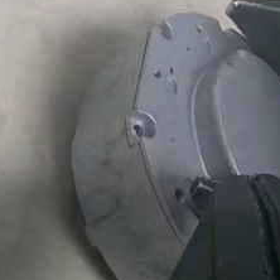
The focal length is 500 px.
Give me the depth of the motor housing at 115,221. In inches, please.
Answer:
~4.3in
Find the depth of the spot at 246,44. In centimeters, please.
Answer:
~15.9cm
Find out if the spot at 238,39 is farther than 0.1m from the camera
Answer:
yes
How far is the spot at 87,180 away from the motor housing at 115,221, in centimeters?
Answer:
~1.2cm
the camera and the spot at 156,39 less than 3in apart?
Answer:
no
